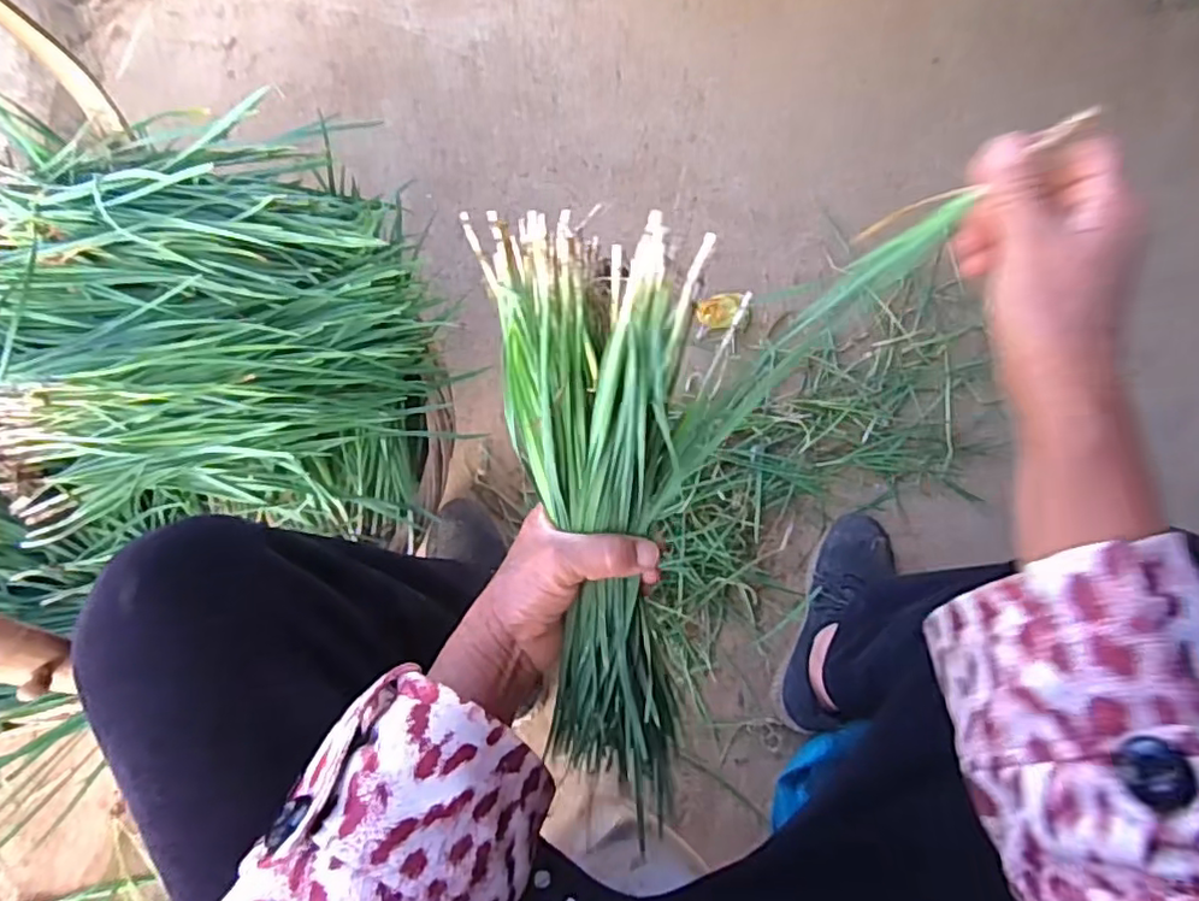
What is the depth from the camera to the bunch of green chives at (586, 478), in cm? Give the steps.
Edges: (649, 213), (645, 817)
Real size across the view ≈ 34.3 cm
Size in pixels = √((649 - 645)² + (817 - 213)²) = 604 px
Focal length ≈ 700 px
Depth = focal length × real size / size in pixels = 700 × 34.3 / 604 = 39.8 cm
